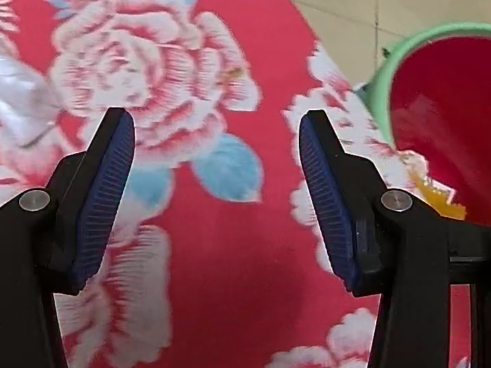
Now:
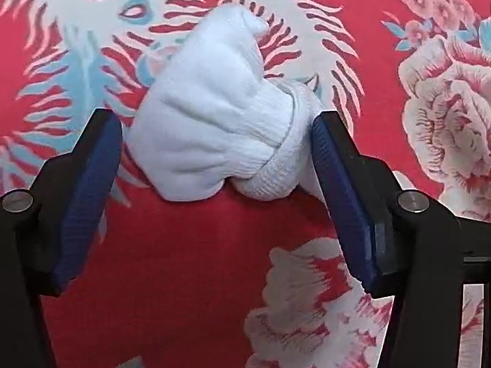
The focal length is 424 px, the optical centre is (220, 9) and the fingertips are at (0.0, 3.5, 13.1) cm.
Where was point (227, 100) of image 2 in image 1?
out of view
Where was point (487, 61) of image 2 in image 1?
[161, 7]
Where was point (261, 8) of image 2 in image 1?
out of view
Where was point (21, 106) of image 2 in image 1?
out of view
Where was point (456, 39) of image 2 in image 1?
out of view
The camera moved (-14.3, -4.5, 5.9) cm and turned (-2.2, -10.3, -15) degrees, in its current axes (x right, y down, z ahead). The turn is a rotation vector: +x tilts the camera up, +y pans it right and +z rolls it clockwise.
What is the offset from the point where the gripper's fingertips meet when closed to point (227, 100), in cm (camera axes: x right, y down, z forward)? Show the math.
In image 1: out of view, so can't triangulate
Estimated depth ~ 12.5 cm
Right of the camera = (x - centre x) * depth / focal length = (227 - 220) * 12.5 / 424 = 0.2 cm
Down from the camera = (y - centre y) * depth / focal length = (100 - 9) * 12.5 / 424 = 2.7 cm
Offset = (right, down, depth) - fingertips = (0.2, 2.7, 12.5) - (0.0, 3.5, 13.1) = (0.2, -0.8, -0.6) cm
Between the fingers? yes
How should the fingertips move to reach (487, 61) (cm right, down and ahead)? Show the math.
In image 1: (161, 7)
Lens distortion: too large to triangulate
Estimated depth ~ 21.2 cm
Right of the camera ~ 15.7 cm
Down from the camera ~ 3.0 cm
Offset = (right, down, depth) - fingertips = (15.7, 3.0, 21.2) - (0.0, 3.5, 13.1) = (15.7, -0.5, 8.1) cm
Between the fingers? no
